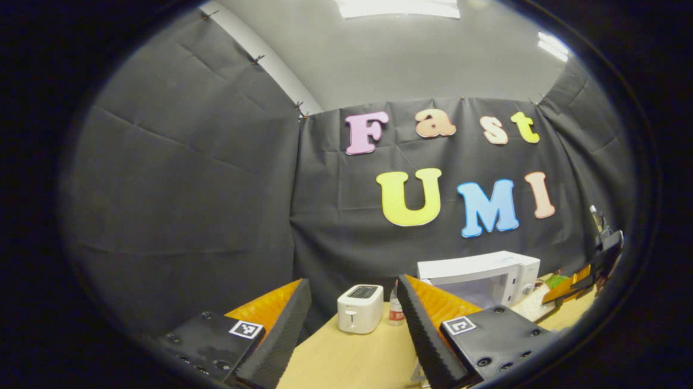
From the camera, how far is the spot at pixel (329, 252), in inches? 38.1
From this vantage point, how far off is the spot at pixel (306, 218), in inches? 41.5
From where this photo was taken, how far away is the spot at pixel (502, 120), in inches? 35.3
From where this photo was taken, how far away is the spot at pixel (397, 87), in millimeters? 2104
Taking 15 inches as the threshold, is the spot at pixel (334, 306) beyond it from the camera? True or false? true
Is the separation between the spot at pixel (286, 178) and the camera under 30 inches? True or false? false
